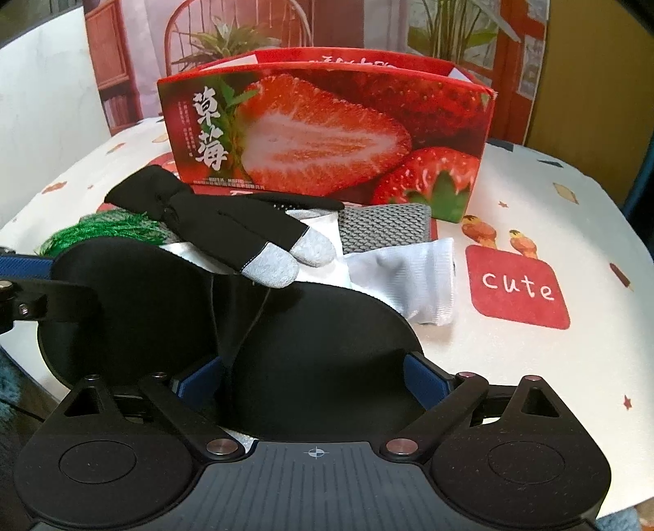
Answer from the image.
Q: Give me the range from the camera to the spot at pixel (261,326). (Unit: inches) Digits only.
A: 5.6
Q: The white cloth @ (413,278) is how far from the camera, in inches? Digits only.
A: 6.9
Q: Please compare the spot at pixel (484,241) and the spot at pixel (436,252) and say which is nearer to the camera.
A: spot at pixel (436,252)
Q: is the black glove @ (229,228) closer than 10 inches to the camera
(Y/N)
A: Y
